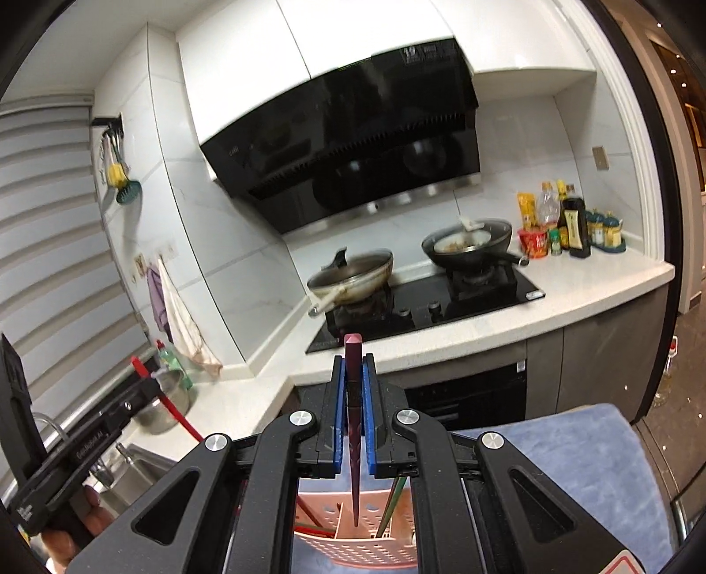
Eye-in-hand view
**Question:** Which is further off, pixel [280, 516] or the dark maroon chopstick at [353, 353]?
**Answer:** the dark maroon chopstick at [353, 353]

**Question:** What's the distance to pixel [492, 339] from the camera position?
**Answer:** 60.6 centimeters

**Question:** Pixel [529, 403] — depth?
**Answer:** 67.0 centimeters

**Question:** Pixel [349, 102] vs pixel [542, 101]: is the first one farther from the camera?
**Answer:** no

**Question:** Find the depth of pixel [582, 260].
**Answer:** 71.7 centimeters

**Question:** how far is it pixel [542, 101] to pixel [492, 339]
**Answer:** 110.6 centimeters

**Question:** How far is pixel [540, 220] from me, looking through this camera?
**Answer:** 93.1 centimeters

